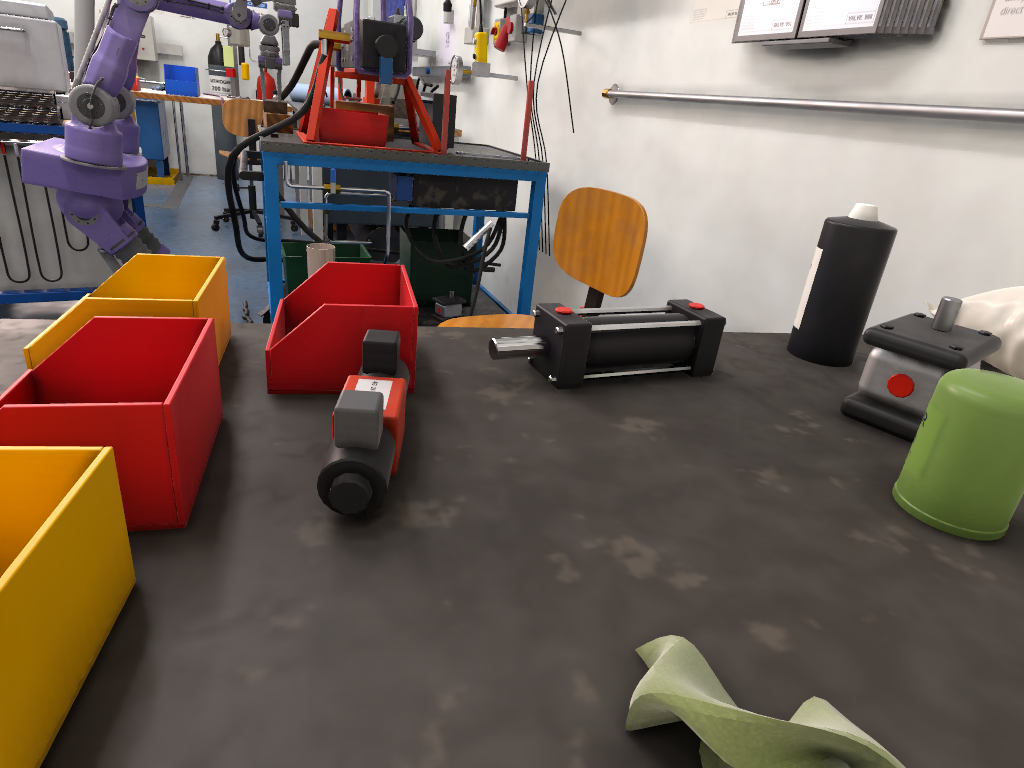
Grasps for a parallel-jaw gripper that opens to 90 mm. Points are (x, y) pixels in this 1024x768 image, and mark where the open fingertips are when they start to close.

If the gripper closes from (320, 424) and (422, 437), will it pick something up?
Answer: Yes

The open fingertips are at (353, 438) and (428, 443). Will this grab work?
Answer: Yes

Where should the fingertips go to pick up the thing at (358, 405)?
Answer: [[320, 424], [420, 428]]

